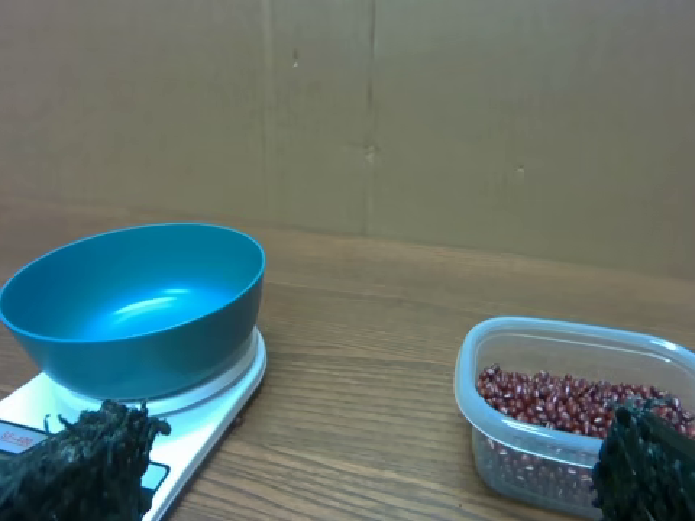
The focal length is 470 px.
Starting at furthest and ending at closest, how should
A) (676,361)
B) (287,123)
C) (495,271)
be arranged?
1. (287,123)
2. (495,271)
3. (676,361)

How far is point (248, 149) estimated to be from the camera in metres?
0.660

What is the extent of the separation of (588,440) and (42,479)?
240 millimetres

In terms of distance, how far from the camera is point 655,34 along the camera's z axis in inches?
18.39

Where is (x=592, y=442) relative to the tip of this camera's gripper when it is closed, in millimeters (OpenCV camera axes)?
(118, 58, 135)

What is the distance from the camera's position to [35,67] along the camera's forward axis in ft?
2.325

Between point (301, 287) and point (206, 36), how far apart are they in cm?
35.6

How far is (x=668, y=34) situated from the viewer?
464mm

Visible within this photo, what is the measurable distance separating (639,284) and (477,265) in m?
0.192

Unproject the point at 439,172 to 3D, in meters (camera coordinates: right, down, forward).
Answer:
(0.118, -0.112, 0.594)

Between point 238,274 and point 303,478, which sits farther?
point 238,274

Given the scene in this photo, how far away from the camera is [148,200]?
743mm

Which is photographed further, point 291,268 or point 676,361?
point 291,268

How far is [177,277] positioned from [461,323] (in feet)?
0.882

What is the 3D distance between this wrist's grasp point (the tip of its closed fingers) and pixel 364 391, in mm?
288

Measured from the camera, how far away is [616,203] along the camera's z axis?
54.3cm

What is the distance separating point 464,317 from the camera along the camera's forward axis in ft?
1.541

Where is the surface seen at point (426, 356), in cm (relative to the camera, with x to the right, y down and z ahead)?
(7.0, 8.5, 41.4)

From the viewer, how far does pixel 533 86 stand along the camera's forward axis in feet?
1.713

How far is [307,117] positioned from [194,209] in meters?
0.234

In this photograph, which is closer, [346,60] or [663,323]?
[663,323]

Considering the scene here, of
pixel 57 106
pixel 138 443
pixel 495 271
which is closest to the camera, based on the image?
pixel 138 443

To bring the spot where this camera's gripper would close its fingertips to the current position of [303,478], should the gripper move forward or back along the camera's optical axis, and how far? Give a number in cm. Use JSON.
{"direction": "forward", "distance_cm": 20.8}

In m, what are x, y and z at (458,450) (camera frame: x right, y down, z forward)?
(0.076, 0.131, 0.318)

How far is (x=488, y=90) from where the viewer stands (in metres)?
0.538

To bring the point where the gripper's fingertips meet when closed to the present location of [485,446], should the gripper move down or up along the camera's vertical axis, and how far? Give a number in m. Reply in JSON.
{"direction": "down", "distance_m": 0.073}

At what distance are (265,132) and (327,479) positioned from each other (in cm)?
47.4
